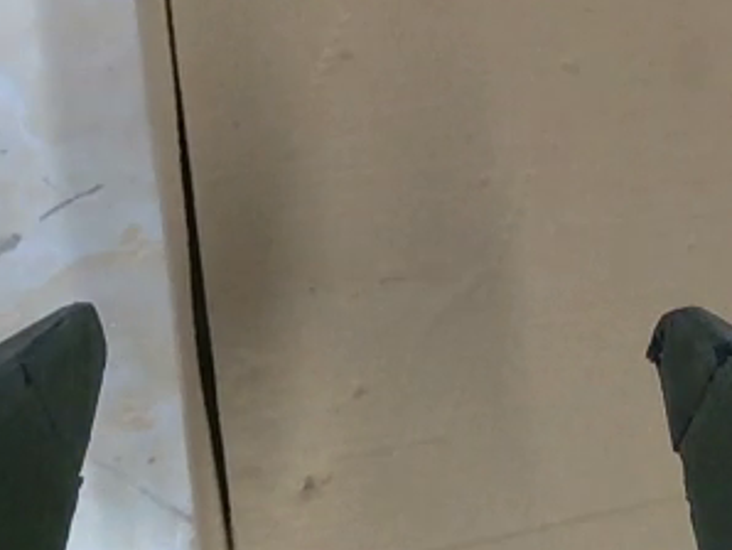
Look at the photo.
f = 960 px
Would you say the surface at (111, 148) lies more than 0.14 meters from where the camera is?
Yep

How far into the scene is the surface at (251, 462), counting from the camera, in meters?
The camera is separated from the surface at (251, 462) by 0.223 meters.

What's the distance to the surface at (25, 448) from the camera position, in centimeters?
The distance from the camera to the surface at (25, 448) is 12.1 centimeters.

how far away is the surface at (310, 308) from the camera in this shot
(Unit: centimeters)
The depth of the surface at (310, 308) is 22.5 centimeters.

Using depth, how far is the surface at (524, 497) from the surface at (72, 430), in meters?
The distance from the surface at (524, 497) to the surface at (72, 430) is 0.135 meters.

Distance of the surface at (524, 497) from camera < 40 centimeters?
Yep

